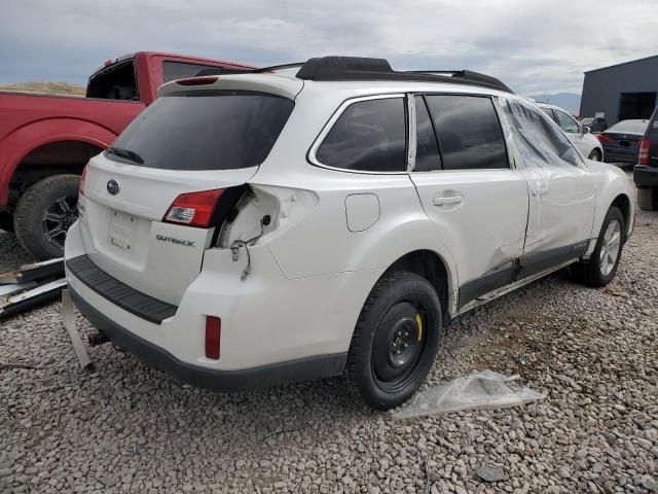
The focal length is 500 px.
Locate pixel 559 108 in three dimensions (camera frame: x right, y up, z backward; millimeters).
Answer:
(5113, 3063, -11133)

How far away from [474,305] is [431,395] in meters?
0.72

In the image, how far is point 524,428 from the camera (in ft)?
8.45

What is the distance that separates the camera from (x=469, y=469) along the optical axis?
7.54 feet

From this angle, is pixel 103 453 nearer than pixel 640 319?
Yes

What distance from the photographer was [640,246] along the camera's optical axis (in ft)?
19.9

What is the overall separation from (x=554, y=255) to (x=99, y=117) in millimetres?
4024

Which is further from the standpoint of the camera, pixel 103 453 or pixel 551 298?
pixel 551 298

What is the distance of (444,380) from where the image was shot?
118 inches

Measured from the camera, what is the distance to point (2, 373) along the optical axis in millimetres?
2980

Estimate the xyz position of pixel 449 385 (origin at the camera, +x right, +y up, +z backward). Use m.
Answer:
(0.70, -0.80, -2.92)

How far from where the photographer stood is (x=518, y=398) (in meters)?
2.81

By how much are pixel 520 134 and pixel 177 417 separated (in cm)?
281

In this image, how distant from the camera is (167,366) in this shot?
2.09 m

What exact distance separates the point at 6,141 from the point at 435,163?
3.46 metres

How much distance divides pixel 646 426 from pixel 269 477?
6.38 ft

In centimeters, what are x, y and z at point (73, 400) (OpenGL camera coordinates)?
(-139, -84, -273)

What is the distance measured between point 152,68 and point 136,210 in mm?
3216

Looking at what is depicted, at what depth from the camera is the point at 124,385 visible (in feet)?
9.41

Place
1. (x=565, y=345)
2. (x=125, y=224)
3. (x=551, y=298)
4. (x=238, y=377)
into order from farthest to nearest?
1. (x=551, y=298)
2. (x=565, y=345)
3. (x=125, y=224)
4. (x=238, y=377)

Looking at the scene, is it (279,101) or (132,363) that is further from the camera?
(132,363)

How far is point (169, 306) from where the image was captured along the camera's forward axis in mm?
2197

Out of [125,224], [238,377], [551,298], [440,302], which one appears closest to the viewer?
[238,377]
